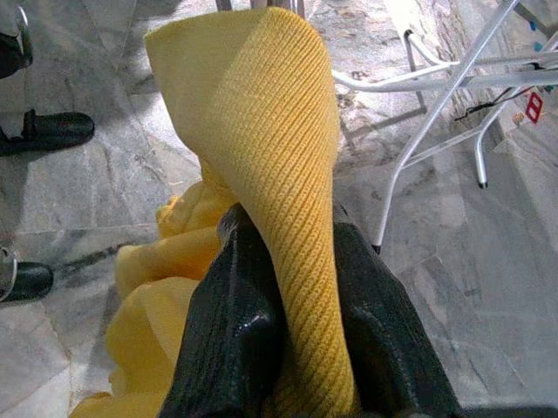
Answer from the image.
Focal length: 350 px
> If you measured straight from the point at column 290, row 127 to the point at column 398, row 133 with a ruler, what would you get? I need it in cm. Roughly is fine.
115 centimetres
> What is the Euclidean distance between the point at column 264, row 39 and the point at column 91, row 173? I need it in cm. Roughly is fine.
78 centimetres
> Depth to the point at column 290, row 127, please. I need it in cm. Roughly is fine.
7 centimetres
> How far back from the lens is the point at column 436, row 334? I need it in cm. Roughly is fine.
102 centimetres
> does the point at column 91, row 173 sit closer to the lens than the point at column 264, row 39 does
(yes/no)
no
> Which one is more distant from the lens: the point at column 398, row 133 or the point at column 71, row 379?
the point at column 398, row 133
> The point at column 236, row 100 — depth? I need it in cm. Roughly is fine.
7 centimetres
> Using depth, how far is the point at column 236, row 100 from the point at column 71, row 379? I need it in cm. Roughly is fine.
79 centimetres
